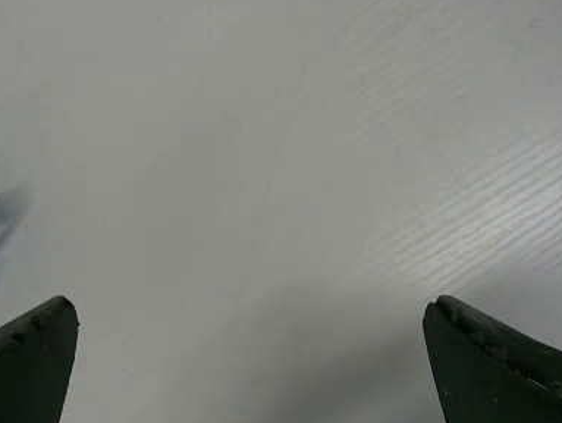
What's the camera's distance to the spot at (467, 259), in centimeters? It's about 23.9 cm away.
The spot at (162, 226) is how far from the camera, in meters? It's 0.291 m away.
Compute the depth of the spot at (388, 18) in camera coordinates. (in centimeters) I'd estimate 26.2 cm.
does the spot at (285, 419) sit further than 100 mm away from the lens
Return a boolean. True
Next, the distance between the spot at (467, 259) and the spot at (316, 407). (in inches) approx 3.6 in
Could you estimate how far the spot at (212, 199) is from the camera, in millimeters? 283 mm from the camera.
